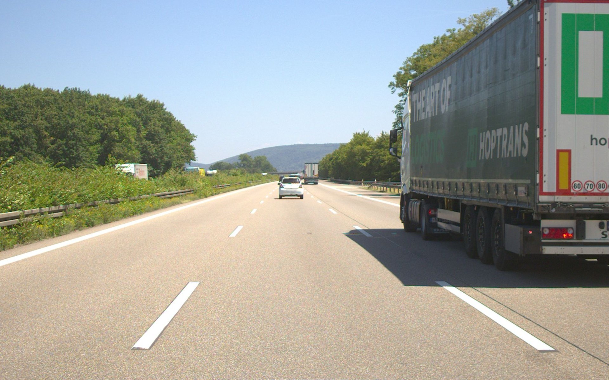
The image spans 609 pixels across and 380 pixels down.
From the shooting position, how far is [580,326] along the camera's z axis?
11110 mm

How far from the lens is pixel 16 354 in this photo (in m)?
9.30

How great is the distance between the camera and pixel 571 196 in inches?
527

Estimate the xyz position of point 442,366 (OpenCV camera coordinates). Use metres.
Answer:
(1.12, 1.45, 8.73)

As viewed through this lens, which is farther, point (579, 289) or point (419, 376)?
point (579, 289)

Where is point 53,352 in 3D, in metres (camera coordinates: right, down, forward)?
(-2.15, 1.43, 9.38)

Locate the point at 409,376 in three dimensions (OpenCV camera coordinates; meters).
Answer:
(0.83, 1.46, 8.38)

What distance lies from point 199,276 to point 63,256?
5.12 m

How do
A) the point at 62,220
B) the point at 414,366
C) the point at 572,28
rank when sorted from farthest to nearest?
the point at 62,220 → the point at 572,28 → the point at 414,366

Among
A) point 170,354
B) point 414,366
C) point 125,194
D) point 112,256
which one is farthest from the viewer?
point 125,194

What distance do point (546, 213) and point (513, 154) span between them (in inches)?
67.4

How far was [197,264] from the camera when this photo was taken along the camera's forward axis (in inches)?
740

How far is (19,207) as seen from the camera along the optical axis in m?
25.6

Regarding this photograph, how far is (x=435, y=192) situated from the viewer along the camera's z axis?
25.0 meters

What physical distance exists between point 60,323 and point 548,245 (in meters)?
6.55

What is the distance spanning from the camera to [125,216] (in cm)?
3760

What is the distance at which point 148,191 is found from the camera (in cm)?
4678

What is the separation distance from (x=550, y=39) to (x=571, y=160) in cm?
169

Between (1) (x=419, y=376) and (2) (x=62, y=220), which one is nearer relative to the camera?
(1) (x=419, y=376)

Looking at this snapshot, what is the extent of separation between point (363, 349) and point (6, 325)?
12.7 ft

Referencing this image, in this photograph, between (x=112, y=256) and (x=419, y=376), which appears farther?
(x=112, y=256)

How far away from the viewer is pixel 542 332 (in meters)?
10.6

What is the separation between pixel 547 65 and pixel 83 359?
8036 millimetres
